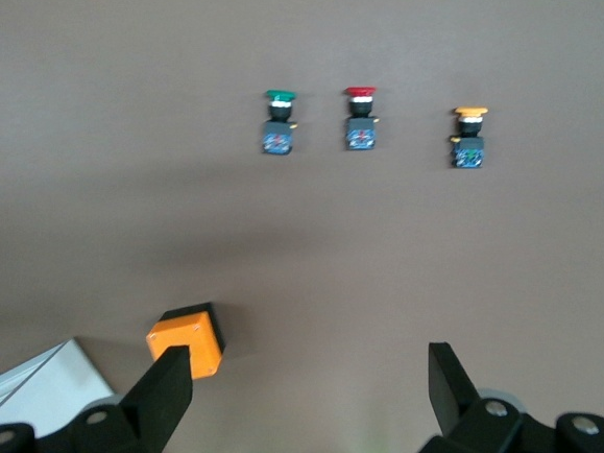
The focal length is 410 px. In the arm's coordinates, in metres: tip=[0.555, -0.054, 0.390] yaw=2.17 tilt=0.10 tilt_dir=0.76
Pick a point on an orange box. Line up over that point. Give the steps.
Orange box: at (191, 330)
Where the gripper would land: (320, 186)
Error right in the image ≈ -0.174 m
Error up in the image ≈ -0.177 m
Image right, in the arm's axes = (cos(yaw), sin(yaw)) = (cos(2.17), sin(2.17)) = (-0.564, 0.826)
Image up, in the arm's axes = (-sin(yaw), cos(yaw)) = (-0.826, -0.564)
Move = error right × image right + error up × image up = -0.174 × (-0.564, 0.826) + (-0.177) × (-0.826, -0.564) = (0.244, -0.044) m
New position = tip + move = (0.555, -0.054) + (0.244, -0.044) = (0.799, -0.098) m
Distance to move = √(0.244² + (-0.044)²) = 0.248 m
Already lined up (within 0.02 m)? 0.248 ≥ 0.02, so no
